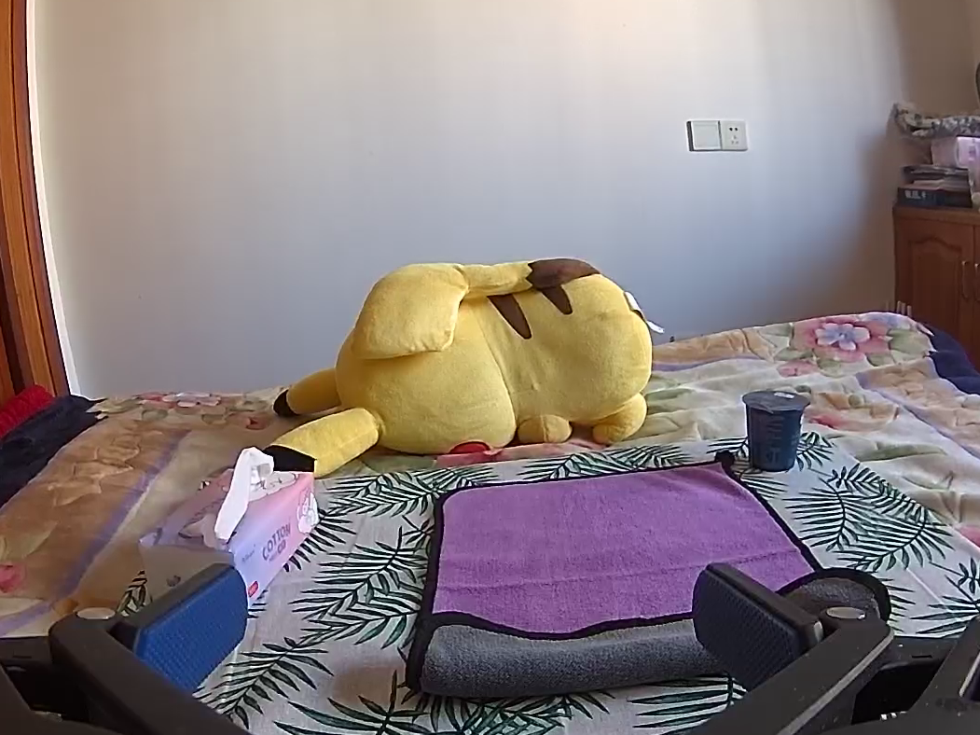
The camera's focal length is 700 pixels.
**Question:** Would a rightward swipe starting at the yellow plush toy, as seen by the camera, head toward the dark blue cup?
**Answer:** Yes

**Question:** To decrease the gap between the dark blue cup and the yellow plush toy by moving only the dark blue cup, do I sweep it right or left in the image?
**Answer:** Left

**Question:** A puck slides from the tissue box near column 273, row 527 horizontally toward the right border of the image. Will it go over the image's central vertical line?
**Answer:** Yes

